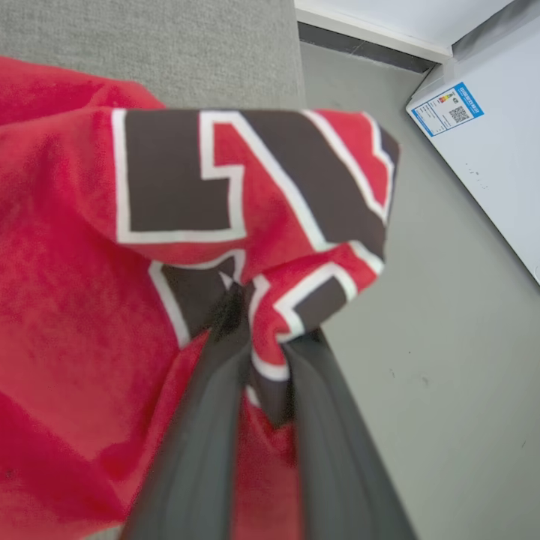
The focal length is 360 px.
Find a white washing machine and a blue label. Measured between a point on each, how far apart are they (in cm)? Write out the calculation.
White washing machine: pixel (524, 187), depth ≈ 71.9 cm
Blue label: pixel (447, 108), depth ≈ 67.8 cm
Difference in the image plane ≈ 22.8 cm
Depth difference = 71.9 - 67.8 = 4.1 cm
Distance = √(difference in the image plane² + depth difference²) = √(22.8² + 4.1²) = 23.2 cm
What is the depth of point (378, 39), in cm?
64.0
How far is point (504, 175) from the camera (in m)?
0.726
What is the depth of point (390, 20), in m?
0.612
